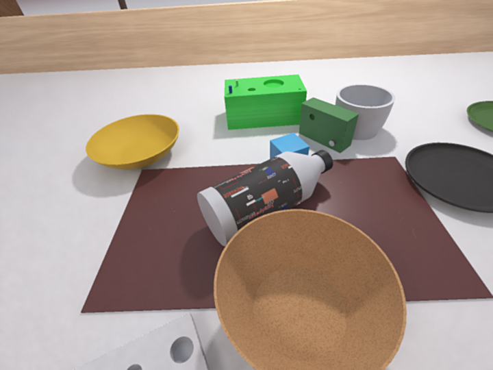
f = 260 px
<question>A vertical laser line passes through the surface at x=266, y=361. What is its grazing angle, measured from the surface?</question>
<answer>About 29°</answer>
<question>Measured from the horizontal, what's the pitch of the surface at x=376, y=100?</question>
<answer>About 86°</answer>
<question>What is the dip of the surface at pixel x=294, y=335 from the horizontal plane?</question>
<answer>About 0°</answer>
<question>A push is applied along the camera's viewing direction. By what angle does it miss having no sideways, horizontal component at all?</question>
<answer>About 47°</answer>
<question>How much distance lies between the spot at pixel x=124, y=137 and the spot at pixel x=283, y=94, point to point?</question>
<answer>About 0.294 m</answer>
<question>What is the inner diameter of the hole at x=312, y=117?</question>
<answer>About 0.011 m</answer>
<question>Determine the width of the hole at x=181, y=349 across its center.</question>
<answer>About 0.020 m</answer>
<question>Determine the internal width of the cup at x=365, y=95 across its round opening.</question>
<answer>About 0.082 m</answer>
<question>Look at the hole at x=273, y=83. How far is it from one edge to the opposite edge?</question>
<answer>About 0.039 m</answer>
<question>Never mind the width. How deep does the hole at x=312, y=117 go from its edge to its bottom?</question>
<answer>About 0.006 m</answer>
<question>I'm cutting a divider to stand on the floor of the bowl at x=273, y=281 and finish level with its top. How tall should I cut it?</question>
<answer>About 0.059 m</answer>
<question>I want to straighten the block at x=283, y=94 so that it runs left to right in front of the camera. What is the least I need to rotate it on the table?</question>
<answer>About 3°</answer>
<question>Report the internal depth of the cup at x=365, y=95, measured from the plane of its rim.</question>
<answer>About 0.061 m</answer>
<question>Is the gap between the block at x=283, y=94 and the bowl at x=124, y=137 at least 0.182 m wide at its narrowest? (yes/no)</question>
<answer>No</answer>
